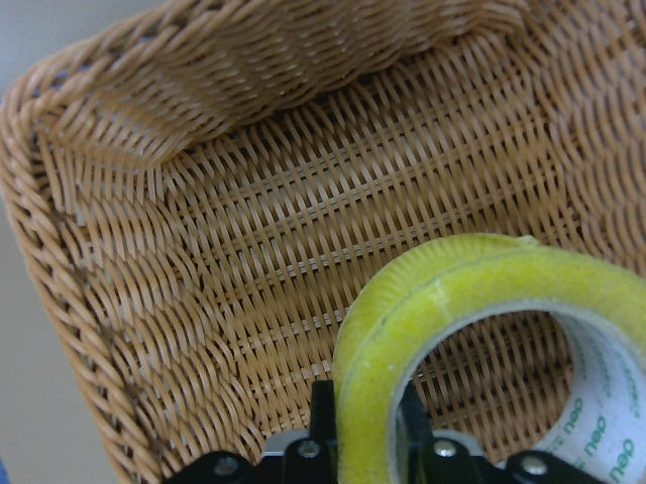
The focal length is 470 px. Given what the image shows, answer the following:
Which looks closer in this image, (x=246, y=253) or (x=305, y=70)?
(x=305, y=70)

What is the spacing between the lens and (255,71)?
0.182 m

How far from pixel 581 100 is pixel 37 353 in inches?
10.71

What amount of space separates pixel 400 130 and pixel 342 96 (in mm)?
30

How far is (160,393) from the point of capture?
0.174 metres

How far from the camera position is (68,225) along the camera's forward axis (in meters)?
0.163

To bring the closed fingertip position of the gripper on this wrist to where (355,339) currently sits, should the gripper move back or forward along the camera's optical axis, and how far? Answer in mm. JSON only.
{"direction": "back", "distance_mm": 19}

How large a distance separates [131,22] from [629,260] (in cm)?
21.0

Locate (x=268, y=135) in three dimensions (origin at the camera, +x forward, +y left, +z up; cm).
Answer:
(21.2, 2.6, 4.9)

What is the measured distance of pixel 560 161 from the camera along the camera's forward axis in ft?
0.684

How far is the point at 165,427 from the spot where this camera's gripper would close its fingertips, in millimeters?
72

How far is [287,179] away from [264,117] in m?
0.030

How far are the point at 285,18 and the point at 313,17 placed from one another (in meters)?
0.011

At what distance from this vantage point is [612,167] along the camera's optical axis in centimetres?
19.2

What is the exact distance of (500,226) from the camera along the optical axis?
211 millimetres

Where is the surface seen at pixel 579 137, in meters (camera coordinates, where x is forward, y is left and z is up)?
(0.199, -0.108, 0.045)

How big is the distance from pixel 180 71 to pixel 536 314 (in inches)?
7.03

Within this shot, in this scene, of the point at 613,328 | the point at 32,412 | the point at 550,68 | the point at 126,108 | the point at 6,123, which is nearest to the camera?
the point at 613,328

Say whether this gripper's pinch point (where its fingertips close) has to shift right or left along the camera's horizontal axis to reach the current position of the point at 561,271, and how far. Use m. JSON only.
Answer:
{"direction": "right", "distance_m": 0.051}

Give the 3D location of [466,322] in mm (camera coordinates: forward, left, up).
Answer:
(127, -38, -21)

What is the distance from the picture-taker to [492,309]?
127 mm

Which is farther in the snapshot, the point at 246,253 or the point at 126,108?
the point at 246,253

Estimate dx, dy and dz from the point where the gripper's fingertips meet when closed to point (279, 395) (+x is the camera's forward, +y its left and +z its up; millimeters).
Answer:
(56, 34, -13)

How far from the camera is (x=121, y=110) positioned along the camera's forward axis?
17.5 centimetres

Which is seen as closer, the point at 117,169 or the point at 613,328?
the point at 613,328

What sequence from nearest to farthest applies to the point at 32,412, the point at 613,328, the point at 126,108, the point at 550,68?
the point at 613,328
the point at 126,108
the point at 550,68
the point at 32,412

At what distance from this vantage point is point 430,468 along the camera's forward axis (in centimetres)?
10.7
